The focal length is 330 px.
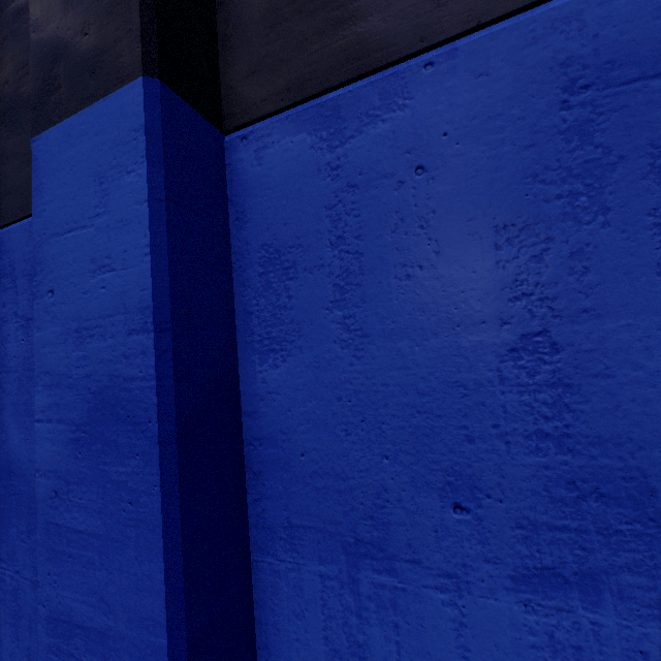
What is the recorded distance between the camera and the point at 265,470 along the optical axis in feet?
5.85

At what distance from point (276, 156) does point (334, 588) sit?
2256 mm

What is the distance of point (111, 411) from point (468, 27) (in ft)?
7.81

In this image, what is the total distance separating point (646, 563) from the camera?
117 centimetres

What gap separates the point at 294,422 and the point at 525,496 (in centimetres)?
106

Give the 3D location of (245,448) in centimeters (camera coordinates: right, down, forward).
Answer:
(-47, 66, 184)

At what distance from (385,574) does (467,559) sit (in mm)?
381

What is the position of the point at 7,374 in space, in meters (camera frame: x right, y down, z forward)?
(-2.72, 0.37, 2.79)

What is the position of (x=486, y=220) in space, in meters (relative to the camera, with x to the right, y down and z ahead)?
(0.67, -0.47, 1.41)

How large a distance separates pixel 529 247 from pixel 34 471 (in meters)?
3.66

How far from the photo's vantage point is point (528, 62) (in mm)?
1377

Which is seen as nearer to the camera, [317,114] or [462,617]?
[462,617]

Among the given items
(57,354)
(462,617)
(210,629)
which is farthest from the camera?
(57,354)

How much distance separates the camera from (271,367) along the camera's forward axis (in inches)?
70.7

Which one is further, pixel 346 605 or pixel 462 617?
pixel 346 605

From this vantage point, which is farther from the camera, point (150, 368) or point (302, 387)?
point (302, 387)

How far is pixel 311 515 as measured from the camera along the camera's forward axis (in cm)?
167

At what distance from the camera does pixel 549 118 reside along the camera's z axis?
1.34m

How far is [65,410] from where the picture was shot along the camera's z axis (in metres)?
1.67

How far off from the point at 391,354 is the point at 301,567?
1.18 metres

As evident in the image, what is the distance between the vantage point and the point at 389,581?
1507 millimetres

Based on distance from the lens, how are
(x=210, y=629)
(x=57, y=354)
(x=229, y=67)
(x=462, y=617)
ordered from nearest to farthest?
(x=462, y=617)
(x=210, y=629)
(x=57, y=354)
(x=229, y=67)

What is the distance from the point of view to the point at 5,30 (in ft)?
9.95
